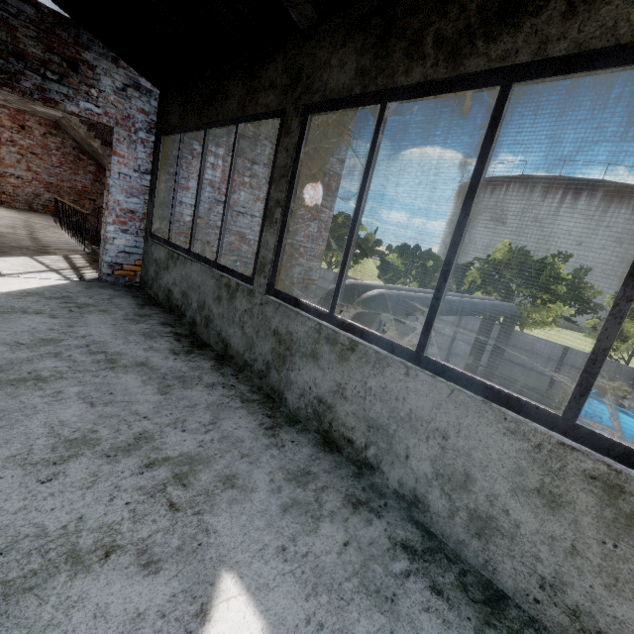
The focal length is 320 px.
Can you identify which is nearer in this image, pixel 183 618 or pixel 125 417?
pixel 183 618

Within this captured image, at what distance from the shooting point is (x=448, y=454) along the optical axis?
5.50 ft

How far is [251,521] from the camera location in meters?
1.54

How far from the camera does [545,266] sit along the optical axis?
1900 cm

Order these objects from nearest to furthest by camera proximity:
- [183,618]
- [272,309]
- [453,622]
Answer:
[183,618] → [453,622] → [272,309]

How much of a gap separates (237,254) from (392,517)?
18.0ft

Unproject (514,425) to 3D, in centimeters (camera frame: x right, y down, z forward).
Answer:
(91, 50, 146)

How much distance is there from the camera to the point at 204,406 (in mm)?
2373

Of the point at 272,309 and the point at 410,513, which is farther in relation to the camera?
the point at 272,309

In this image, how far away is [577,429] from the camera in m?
1.33

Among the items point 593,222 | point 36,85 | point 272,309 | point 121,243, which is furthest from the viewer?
point 593,222

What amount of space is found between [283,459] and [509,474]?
4.09 ft

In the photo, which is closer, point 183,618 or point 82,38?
point 183,618

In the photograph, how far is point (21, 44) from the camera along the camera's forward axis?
3598 mm

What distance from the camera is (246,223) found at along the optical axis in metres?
6.21

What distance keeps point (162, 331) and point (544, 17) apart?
150 inches

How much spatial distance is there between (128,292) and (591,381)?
523cm

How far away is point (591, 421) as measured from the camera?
11.4 metres

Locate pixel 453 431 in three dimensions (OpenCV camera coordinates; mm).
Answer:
(713, 599, 1659)

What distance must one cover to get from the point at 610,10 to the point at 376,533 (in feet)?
8.18

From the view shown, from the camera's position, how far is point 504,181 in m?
75.3

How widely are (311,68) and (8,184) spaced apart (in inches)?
548

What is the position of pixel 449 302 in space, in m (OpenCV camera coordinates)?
(3.68, -0.40, 8.82)
